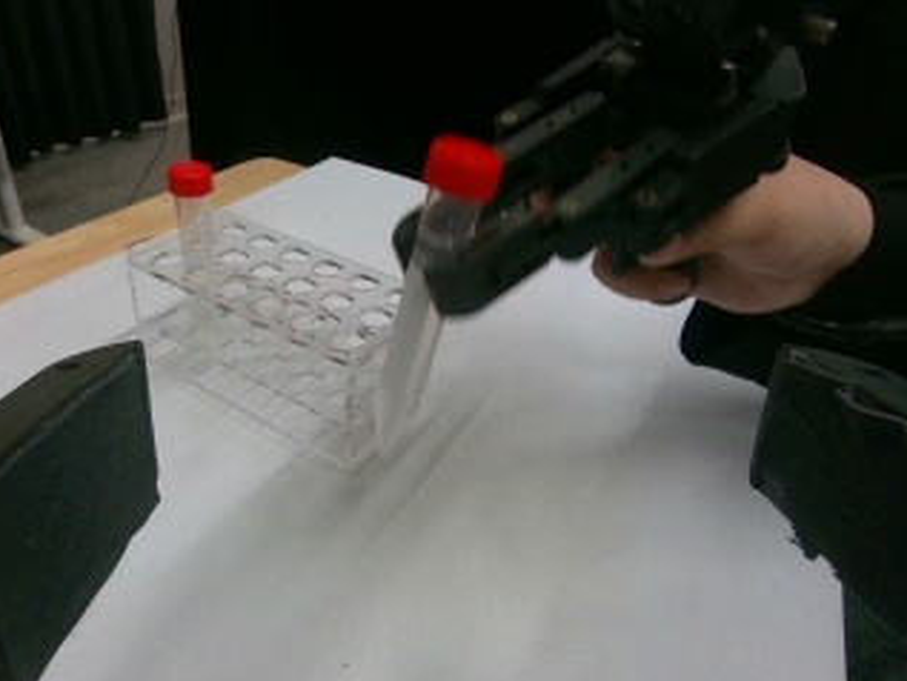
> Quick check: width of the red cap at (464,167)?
2.0 cm
